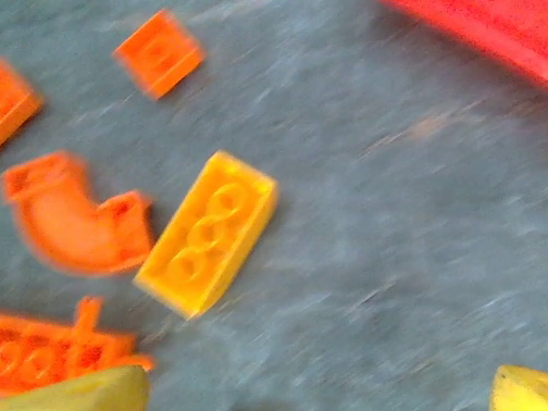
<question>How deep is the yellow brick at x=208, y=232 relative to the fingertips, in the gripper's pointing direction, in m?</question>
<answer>0.097</answer>
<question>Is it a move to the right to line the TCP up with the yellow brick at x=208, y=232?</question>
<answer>No.</answer>
